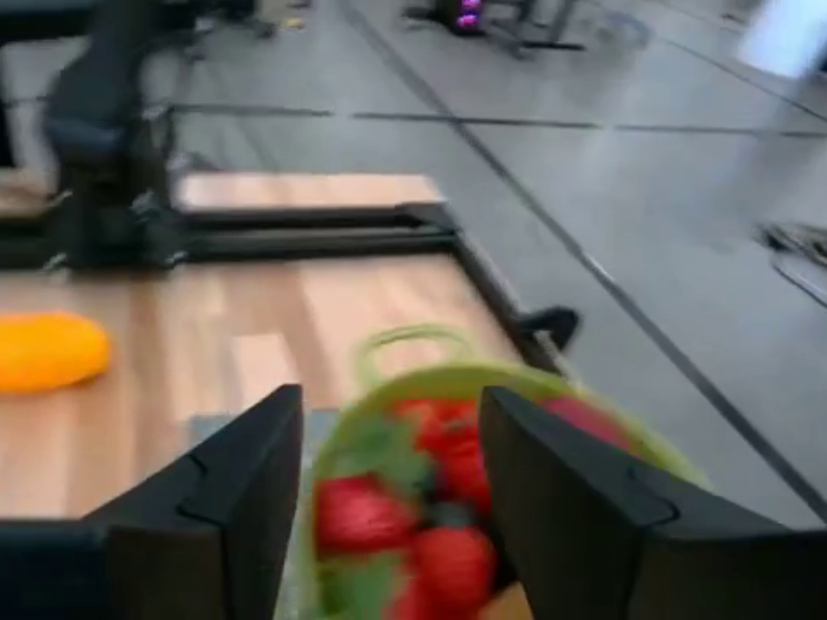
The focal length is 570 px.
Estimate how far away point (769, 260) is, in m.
2.576
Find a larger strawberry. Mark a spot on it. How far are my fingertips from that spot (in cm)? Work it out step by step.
Where the fingertips would meet: at (398, 409), depth ~ 10.9 cm
Larger strawberry: at (364, 519), depth ~ 16.8 cm
Ahead = object depth - fingertip depth = 16.8 - 10.9 = 5.9 cm
Right of the fingertips ~ -0.4 cm
Down from the fingertips ~ 4.3 cm
Straight-line distance = sqrt(ahead**2 + right**2 + down**2) = sqrt(5.9**2 + (-0.4)**2 + 4.3**2) = 7.3 cm
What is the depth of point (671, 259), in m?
2.445
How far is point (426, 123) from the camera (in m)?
3.134
